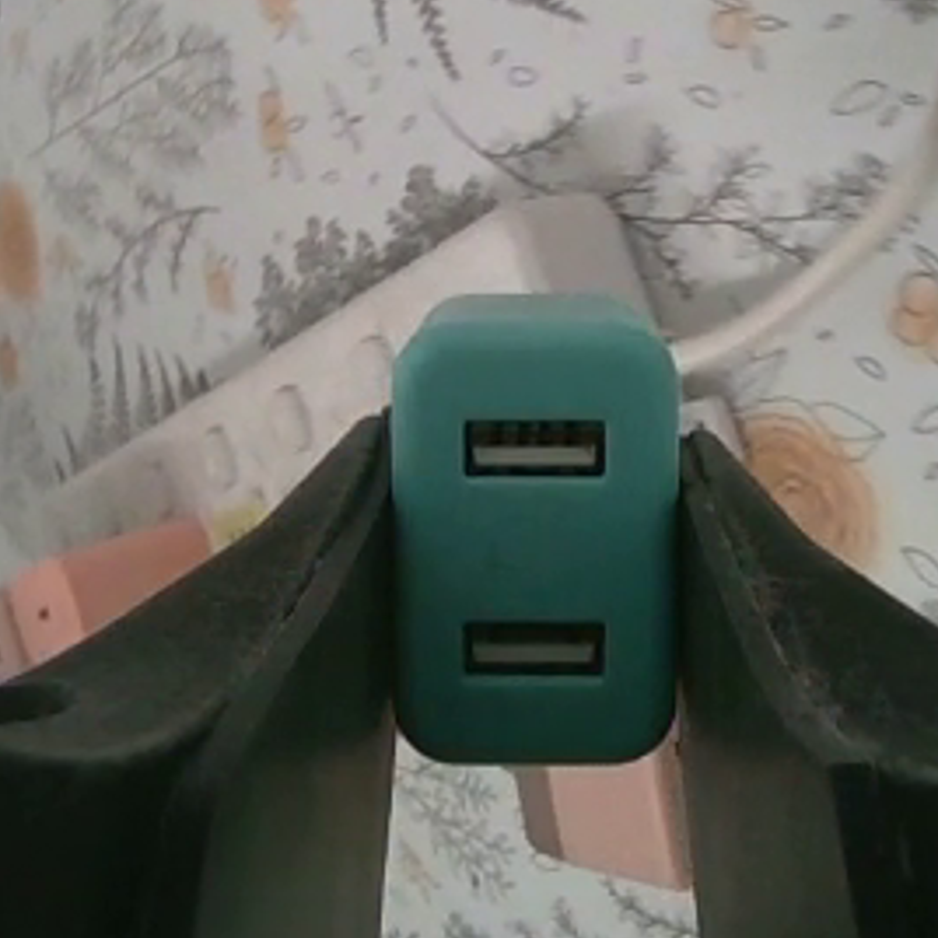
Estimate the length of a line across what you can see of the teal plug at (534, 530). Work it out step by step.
True span ≈ 2.2 cm
Edges: (397, 530), (673, 530)
Apparent span = 673 - 397 = 276 px
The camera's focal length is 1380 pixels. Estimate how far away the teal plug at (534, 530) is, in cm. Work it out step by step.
Distance from the camera = focal length × true span / apparent span = 1380 × 2.2 / 276 = 11.0 cm
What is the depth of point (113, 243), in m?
0.47
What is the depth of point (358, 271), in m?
0.36
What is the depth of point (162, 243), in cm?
43.7
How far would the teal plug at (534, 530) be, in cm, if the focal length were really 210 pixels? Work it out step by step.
Distance from the camera = focal length × true span / apparent span = 210 × 2.2 / 276 = 1.7 cm
